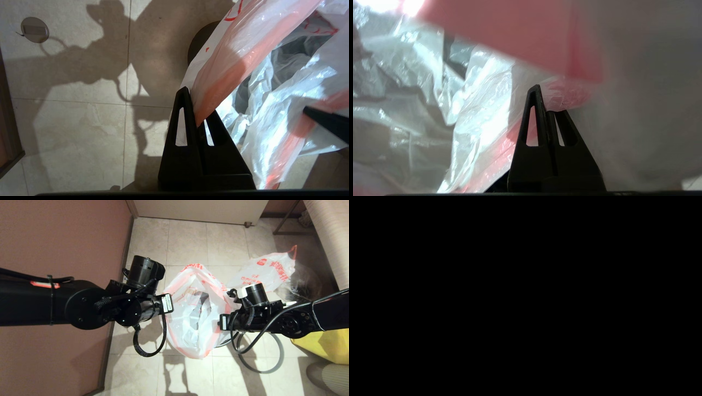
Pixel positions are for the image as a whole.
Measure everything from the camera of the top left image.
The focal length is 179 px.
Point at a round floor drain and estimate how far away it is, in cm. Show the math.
Position in the image: (34, 29)
Endpoints: (28, 40), (41, 19)
Apparent size = sqrt((41 - 28)^2 + (40 - 19)^2) = 25 px
Actual size ≈ 6.2 cm
Distance from the camera = focal length * actual size / apparent size = 179 * 6.2 / 25 = 44.4 cm
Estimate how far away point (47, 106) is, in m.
0.517
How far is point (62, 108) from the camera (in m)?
0.524
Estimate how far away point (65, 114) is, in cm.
53.1
